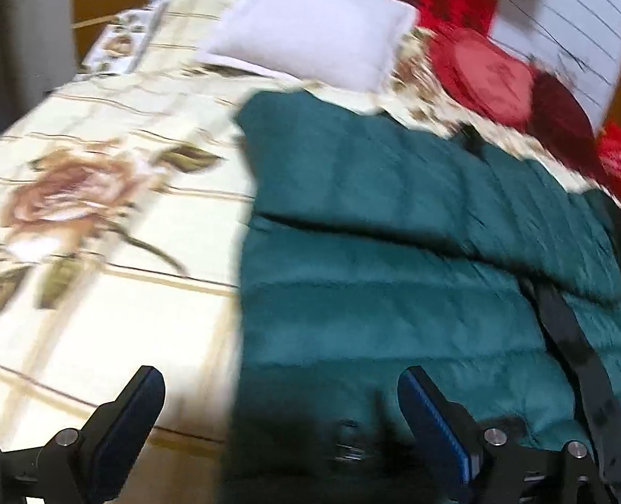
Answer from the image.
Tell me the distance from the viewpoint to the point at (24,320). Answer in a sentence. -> The point at (24,320) sits about 0.15 metres away.
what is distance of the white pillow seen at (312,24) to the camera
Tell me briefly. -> Roughly 0.56 metres from the viewpoint.
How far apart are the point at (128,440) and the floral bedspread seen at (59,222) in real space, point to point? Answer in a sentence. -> I get 0.23 metres.
